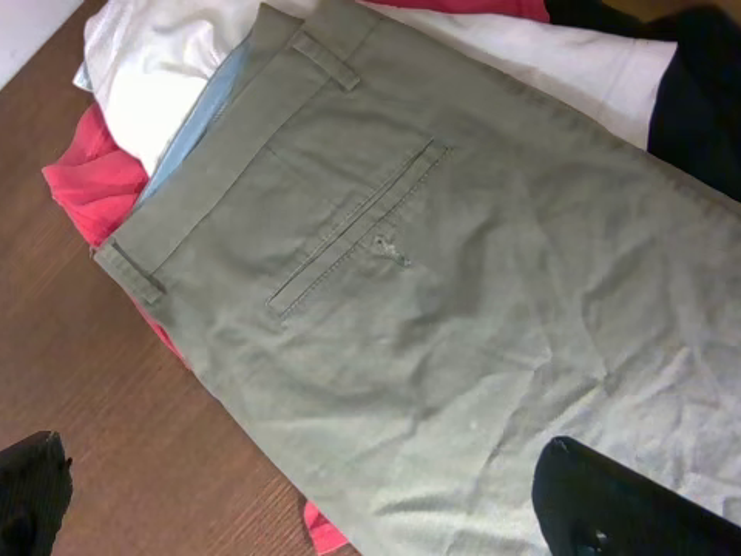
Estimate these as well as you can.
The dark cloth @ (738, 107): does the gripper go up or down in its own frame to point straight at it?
up

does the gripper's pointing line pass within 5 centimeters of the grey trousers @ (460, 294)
no

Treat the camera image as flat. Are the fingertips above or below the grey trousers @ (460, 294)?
below

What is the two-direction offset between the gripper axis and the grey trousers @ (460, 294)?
8.3 centimeters to the right, 4.7 centimeters down

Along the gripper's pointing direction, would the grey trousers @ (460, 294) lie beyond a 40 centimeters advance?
no

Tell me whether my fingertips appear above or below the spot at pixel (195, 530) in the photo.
above

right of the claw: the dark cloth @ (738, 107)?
yes

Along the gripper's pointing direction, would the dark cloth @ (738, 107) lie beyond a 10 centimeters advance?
yes

